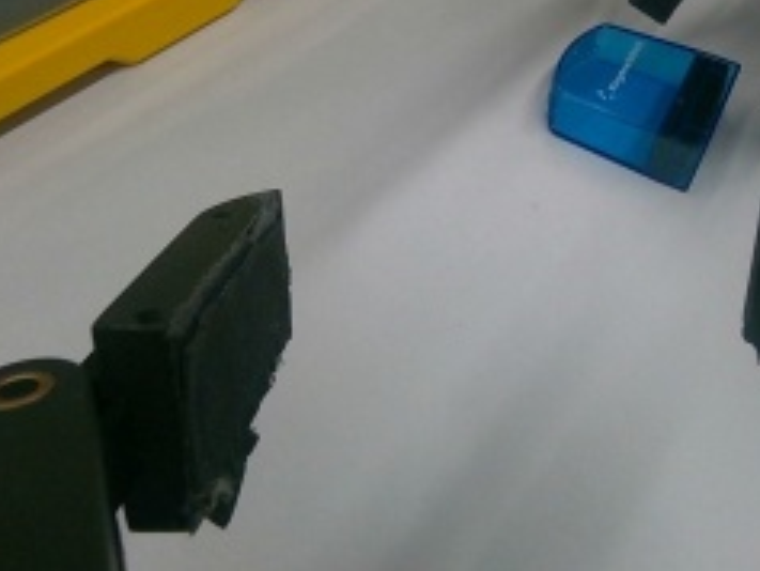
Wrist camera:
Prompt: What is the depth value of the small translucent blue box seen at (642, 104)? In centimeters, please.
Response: Around 23.9cm.

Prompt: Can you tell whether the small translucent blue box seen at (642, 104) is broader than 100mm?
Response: no

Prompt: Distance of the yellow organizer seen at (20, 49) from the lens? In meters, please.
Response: The yellow organizer seen at (20, 49) sits about 0.236m away.

